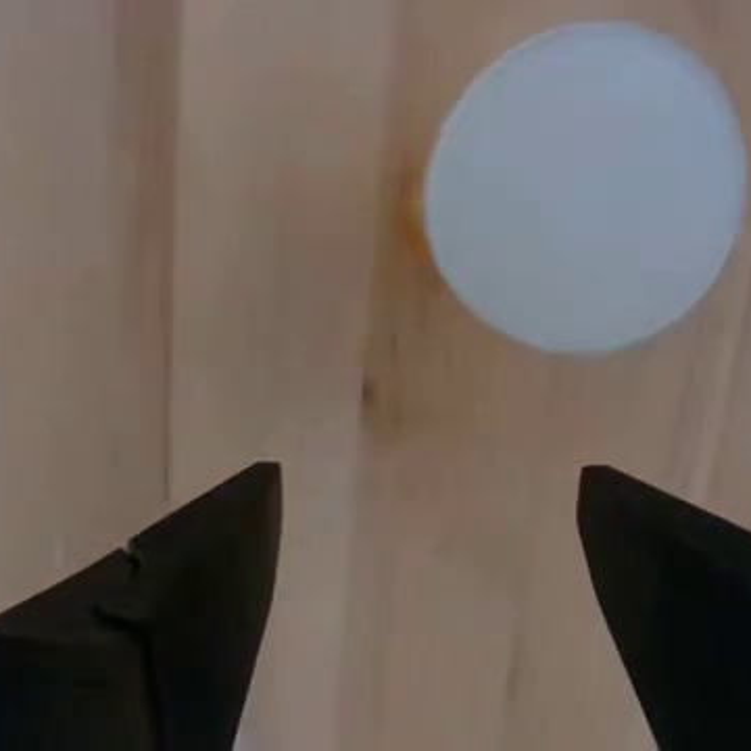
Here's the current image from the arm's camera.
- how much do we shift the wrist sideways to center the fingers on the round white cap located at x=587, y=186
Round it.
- Looks like 2 centimetres to the right.
